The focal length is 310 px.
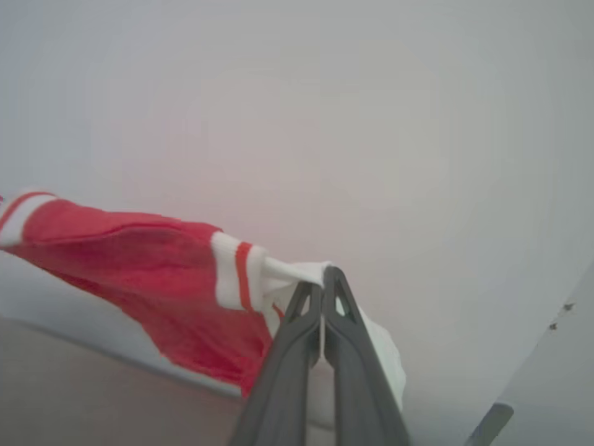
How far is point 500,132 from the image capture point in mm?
303

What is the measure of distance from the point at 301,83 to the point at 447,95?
0.15 metres

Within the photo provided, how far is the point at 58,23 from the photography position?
12.48 inches

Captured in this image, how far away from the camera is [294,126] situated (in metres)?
0.34

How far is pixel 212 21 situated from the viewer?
319 millimetres

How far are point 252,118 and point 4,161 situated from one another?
0.34m

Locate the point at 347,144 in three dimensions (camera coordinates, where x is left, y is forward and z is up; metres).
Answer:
(-0.056, 0.335, 0.088)

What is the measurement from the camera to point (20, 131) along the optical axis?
0.38 m

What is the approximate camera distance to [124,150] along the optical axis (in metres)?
0.36

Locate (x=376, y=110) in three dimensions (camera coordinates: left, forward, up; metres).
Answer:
(-0.085, 0.320, 0.120)

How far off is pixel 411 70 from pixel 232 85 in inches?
7.42

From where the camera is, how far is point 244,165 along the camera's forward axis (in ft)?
1.16

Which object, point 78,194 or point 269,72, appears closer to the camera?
point 269,72

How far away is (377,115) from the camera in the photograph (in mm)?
321

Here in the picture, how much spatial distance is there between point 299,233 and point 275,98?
157mm

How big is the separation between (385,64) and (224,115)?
17.9 centimetres

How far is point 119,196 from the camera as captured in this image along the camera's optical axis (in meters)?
0.39

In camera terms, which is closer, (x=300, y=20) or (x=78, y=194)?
(x=300, y=20)

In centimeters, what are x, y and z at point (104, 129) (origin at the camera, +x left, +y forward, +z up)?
(21.6, 35.3, 10.6)

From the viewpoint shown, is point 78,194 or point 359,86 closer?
point 359,86

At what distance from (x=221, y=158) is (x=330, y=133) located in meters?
0.13
